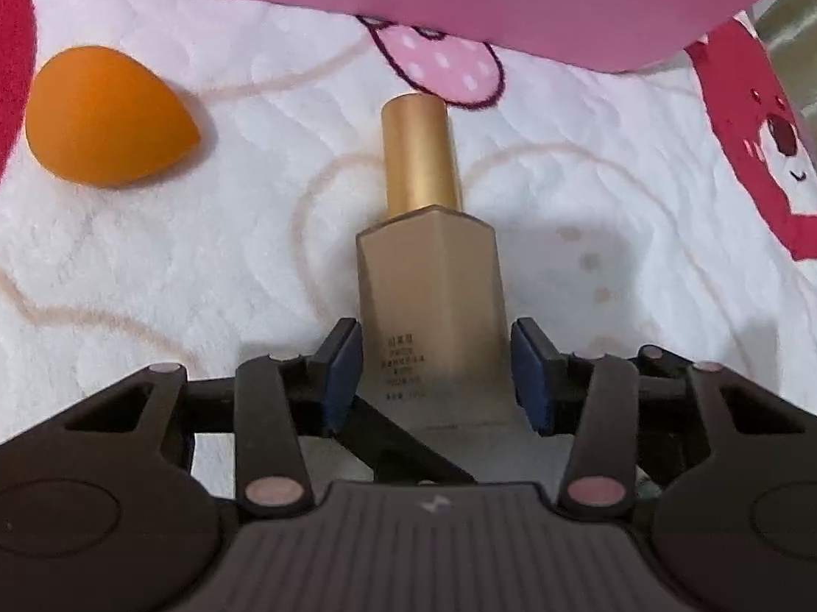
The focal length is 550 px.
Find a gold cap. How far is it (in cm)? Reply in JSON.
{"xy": [416, 127], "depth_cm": 17.3}
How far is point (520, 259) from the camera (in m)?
0.21
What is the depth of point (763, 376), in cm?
25.7
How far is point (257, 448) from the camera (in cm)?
7.2
